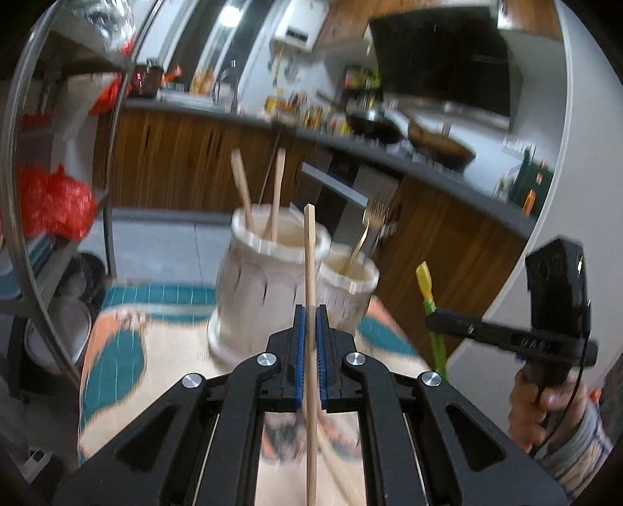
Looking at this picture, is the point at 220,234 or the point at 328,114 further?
the point at 328,114

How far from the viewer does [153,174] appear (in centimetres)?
117.9

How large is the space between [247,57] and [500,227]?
2.187m

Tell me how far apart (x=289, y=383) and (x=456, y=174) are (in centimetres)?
125.0

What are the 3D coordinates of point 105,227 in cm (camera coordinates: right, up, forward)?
(-71.3, 9.8, 61.6)

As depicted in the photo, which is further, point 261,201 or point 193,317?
point 261,201

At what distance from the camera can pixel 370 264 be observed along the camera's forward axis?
27.8cm

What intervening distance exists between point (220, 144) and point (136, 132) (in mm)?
551

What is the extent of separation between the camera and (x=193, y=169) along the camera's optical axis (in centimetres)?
129.7

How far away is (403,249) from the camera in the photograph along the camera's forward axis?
65.3cm

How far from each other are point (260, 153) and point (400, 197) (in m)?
1.088

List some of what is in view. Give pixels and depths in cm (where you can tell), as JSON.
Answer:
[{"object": "wooden chopstick", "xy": [309, 273]}, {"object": "smaller holder", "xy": [347, 291], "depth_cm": 22.5}, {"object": "gold fork", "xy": [370, 226], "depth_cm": 29.2}, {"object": "larger holder", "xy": [264, 287], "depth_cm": 17.4}]

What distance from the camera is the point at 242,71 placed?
1.553m

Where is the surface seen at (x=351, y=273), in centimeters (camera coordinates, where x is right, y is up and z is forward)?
(5.0, -2.1, 27.9)

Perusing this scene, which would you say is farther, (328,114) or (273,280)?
(328,114)

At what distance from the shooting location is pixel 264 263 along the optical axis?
0.552 feet

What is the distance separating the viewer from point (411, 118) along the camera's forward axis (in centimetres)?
67.0

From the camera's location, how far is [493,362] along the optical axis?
1.033 feet
